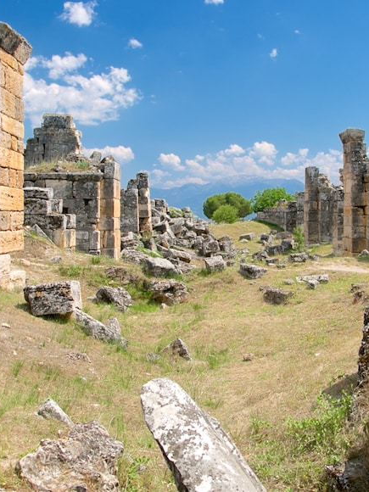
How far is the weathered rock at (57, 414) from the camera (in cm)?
485.9
